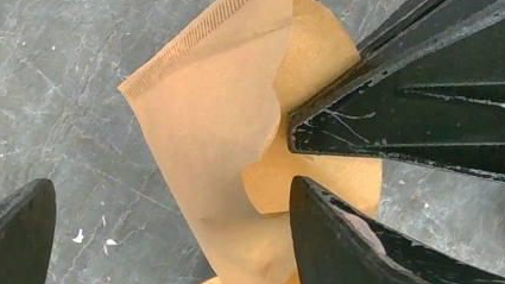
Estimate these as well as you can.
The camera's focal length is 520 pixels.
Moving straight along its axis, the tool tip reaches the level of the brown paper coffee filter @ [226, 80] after 1.2 inches.
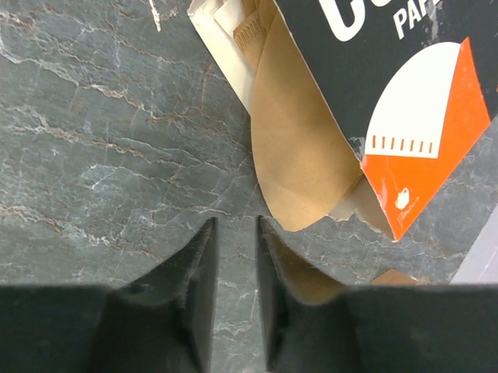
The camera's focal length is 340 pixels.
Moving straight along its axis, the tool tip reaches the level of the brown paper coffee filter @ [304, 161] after 1.7 inches.
